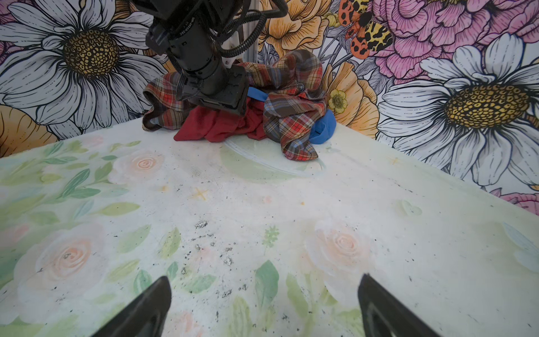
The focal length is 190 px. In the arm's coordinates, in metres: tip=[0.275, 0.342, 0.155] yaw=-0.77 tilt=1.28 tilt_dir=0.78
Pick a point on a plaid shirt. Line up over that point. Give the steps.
Plaid shirt: pixel (294, 104)
Where the gripper would land: below the picture
Offset right in the picture ≈ 0.082 m
Offset up in the picture ≈ 0.393 m
Picture right, in the arm's axes = (cos(yaw), sin(yaw)) = (cos(-0.77), sin(-0.77)) = (0.718, -0.696)
Picture up, in the arm's axes = (-sin(yaw), cos(yaw)) = (0.696, 0.718)
Move = offset right · picture right + offset up · picture up = 0.082 · (0.718, -0.696) + 0.393 · (0.696, 0.718) = (0.332, 0.225) m
Target = tip + move = (0.275, 0.342) + (0.332, 0.225) = (0.607, 0.567) m
Length of the move = √(0.332² + 0.225²) = 0.401 m
Lined up before the move (within 0.02 m)? 0.401 ≥ 0.02, so no
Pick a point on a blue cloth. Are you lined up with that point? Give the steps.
Blue cloth: pixel (322, 130)
Where the gripper would land: below the picture
Offset right in the picture ≈ 0.153 m
Offset up in the picture ≈ 0.363 m
Picture right, in the arm's axes = (cos(yaw), sin(yaw)) = (cos(-0.77), sin(-0.77)) = (0.718, -0.696)
Picture up, in the arm's axes = (-sin(yaw), cos(yaw)) = (0.696, 0.718)
Move = offset right · picture right + offset up · picture up = 0.153 · (0.718, -0.696) + 0.363 · (0.696, 0.718) = (0.363, 0.154) m
Target = tip + move = (0.275, 0.342) + (0.363, 0.154) = (0.638, 0.496) m
Length of the move = √(0.363² + 0.154²) = 0.394 m
Lined up (within 0.02 m)? 0.394 ≥ 0.02, so no
